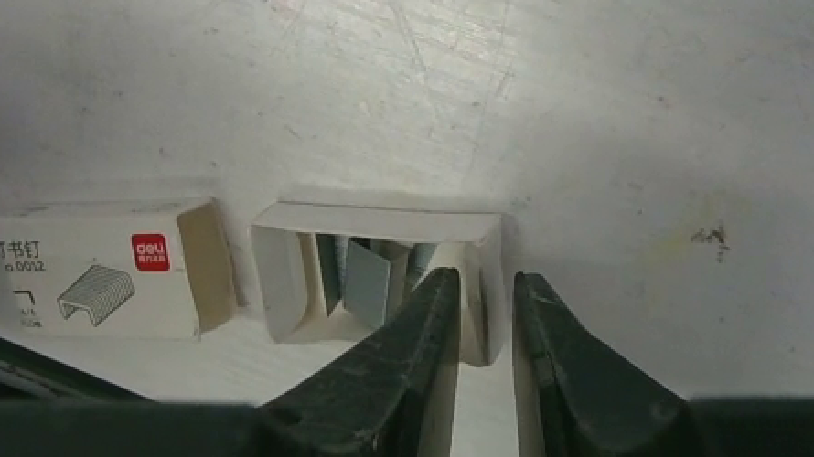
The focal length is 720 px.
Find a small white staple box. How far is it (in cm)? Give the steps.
Pixel: (119, 269)
Edges: (6, 275), (229, 266)
Apparent size = √((229 − 6)² + (275 − 266)²) = 223 px
Real size ≈ 5.1 cm
Depth = focal length × real size ÷ apparent size = 720 × 5.1 ÷ 223 = 16.5 cm
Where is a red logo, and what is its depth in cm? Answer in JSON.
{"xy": [150, 253], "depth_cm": 15.5}
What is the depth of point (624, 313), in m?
0.156
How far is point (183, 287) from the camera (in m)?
0.156
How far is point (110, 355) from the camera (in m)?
0.194
